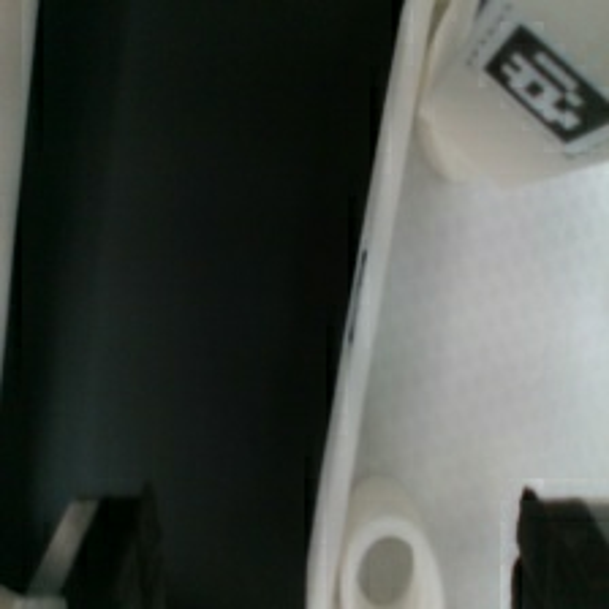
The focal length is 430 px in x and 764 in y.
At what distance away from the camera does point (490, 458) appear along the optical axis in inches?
6.62

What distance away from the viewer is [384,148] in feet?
0.54

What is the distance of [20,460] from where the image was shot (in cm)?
17.4

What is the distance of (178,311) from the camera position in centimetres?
17.2

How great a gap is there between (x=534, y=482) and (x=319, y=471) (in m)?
0.08

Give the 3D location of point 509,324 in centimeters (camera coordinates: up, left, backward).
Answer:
(-0.5, -7.7, -16.6)

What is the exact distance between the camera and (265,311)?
170mm

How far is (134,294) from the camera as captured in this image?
0.564 feet

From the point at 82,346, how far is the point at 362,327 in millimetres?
112

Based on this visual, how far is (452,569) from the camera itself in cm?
17.0

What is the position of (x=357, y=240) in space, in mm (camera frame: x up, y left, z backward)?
(13, -19, -167)

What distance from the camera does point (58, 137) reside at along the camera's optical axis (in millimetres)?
170

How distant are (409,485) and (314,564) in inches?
1.65

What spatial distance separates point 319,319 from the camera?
0.556ft

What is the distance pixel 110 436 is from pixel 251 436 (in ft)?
0.19

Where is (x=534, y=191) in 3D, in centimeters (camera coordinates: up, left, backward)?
(2.3, -8.6, -16.4)

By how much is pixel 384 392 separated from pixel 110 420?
11.0 cm
